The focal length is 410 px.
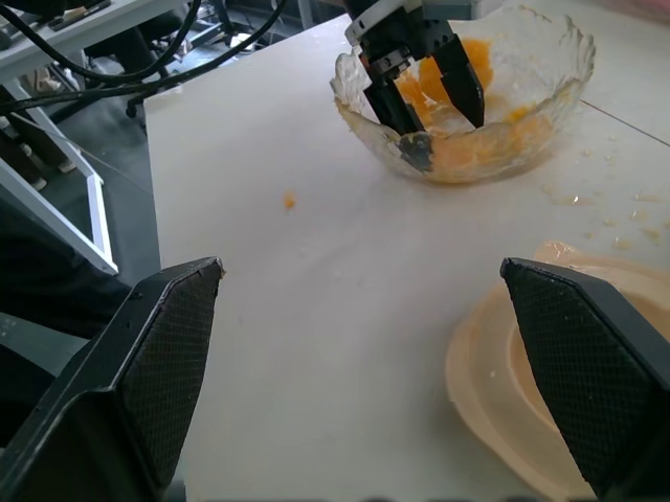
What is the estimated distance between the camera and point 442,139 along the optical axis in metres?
0.264

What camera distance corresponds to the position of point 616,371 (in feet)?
0.207

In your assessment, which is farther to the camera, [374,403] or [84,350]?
[374,403]

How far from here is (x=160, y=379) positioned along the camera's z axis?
67 millimetres

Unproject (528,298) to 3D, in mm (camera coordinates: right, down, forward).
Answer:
(44, 11, 91)

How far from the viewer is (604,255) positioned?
0.243m

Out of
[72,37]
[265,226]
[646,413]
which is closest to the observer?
[646,413]

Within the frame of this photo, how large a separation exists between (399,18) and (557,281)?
24.0cm

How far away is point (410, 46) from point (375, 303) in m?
0.173

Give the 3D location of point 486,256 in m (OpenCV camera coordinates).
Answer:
(0.100, 0.004, 0.263)

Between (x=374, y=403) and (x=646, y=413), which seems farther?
(x=374, y=403)

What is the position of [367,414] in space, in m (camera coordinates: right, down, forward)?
(0.020, 0.087, 0.217)

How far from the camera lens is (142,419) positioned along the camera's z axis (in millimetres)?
61

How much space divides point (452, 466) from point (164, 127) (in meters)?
0.487

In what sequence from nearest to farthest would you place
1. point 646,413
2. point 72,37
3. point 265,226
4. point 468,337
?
1. point 646,413
2. point 468,337
3. point 265,226
4. point 72,37

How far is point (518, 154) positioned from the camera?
0.932ft

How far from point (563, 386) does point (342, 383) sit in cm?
16.8

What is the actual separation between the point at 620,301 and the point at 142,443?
0.271 ft

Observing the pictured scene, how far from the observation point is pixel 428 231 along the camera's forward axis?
11.40 inches

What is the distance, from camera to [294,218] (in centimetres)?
33.6

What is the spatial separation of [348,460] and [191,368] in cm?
15.4

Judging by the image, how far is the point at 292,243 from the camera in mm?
318

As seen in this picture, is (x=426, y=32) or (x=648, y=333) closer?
(x=648, y=333)
